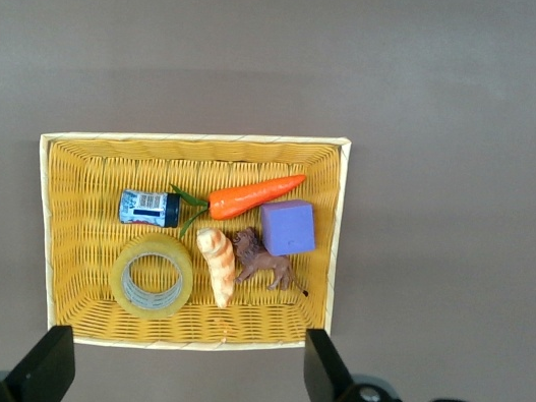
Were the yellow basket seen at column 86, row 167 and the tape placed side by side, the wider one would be the yellow basket.
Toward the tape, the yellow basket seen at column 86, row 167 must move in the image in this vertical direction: down.
